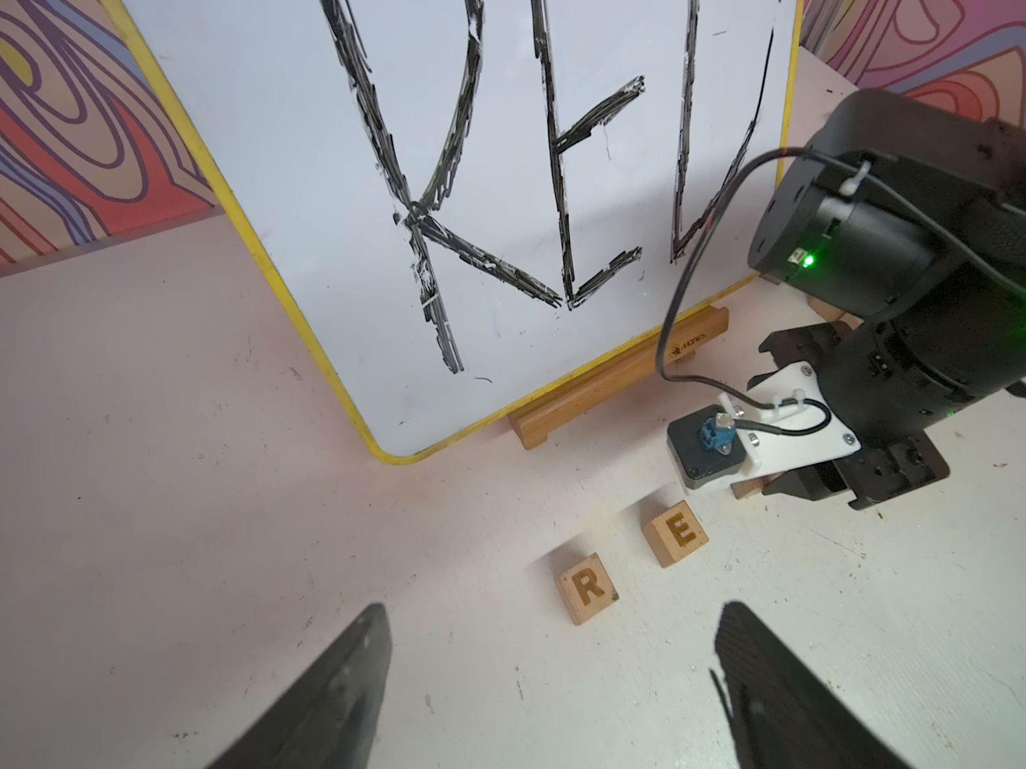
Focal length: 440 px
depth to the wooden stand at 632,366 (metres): 0.34
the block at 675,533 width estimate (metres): 0.04
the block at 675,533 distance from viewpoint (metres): 0.31
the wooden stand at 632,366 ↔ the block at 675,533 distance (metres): 0.12
